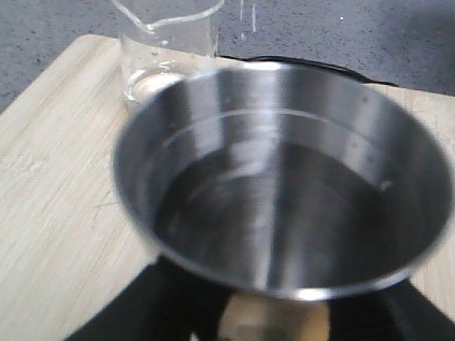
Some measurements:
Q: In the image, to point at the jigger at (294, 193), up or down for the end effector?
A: The gripper should go up.
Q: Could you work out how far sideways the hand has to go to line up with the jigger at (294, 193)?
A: Looks like 0.5cm right.
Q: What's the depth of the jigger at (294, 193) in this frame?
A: The camera is 10.6cm from the jigger at (294, 193).
